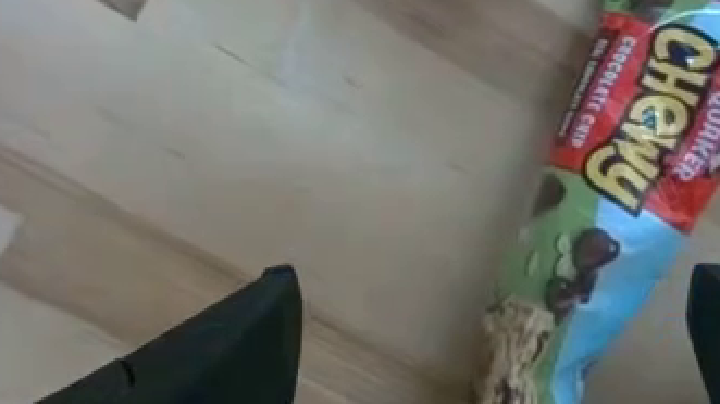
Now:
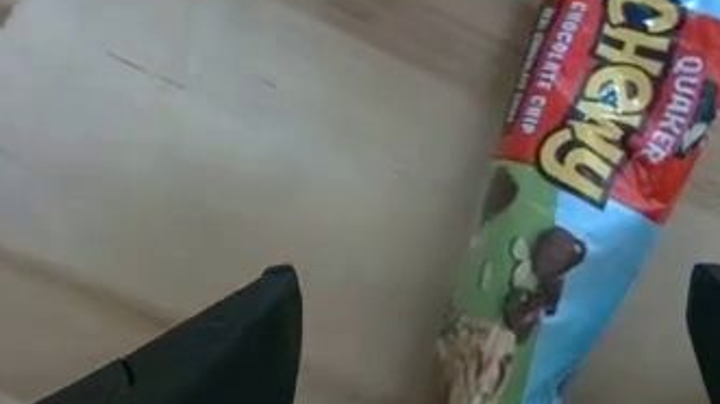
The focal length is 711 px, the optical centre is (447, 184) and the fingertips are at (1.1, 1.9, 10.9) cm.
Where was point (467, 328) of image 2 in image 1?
[512, 307]
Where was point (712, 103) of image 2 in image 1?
out of view
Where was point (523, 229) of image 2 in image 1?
[567, 227]
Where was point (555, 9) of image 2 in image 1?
[609, 41]
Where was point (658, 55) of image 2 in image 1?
[695, 88]
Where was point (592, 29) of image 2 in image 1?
[640, 61]
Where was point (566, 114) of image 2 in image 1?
[612, 132]
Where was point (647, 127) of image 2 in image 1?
[680, 149]
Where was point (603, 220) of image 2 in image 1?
[636, 226]
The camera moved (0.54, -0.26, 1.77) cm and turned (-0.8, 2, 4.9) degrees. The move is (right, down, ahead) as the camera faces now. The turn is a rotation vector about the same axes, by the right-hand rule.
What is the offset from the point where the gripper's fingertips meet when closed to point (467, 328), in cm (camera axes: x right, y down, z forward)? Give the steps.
Match in image 1: (512, 307)
Lens distortion: small
Without the rotation = (512, 307) rotated by (0.8, -2, -4.9) degrees = (497, 292)
Parallax in y = 292 − 328 = -36 px
Pixels from centre = 292 − 184 = 108 px
Depth = (focal length × move down − pixels from centre × move ahead) ÷ parallax = (711 × (-0.26) − 108 × 1.77) ÷ (-36) = (-184.86 − 191.16) ÷ (-36) = -376.02 ÷ (-36) = 10.4 cm
Right of the camera = (x − centre x) × depth ÷ focal length = (467 − 447) × 10.4 ÷ 711 = 0.3 cm
Down from the camera = (y − centre y) × depth ÷ focal length = (328 − 184) × 10.4 ÷ 711 = 2.1 cm
Offset = (right, down, depth) − fingertips = (0.3, 2.1, 10.4) − (1.1, 1.9, 10.9) = (-0.8, 0.2, -0.5) cm
If I closed now, would that point be between the fingertips? yes
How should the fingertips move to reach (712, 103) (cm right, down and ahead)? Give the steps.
Match in image 1: out of view, so can't triangulate
Depth by eye ≈ 10.5 cm
Right of the camera = (x − centre x) × depth ÷ focal length = (712 − 447) × 10.5 ÷ 711 = 3.9 cm
Down from the camera = (y − centre y) × depth ÷ focal length = (103 − 184) × 10.5 ÷ 711 = -1.2 cm
Offset = (right, down, depth) − fingertips = (3.9, -1.2, 10.5) − (1.1, 1.9, 10.9) = (2.8, -3.1, -0.4) cm
If I closed now, would that point be between the fingertips? no
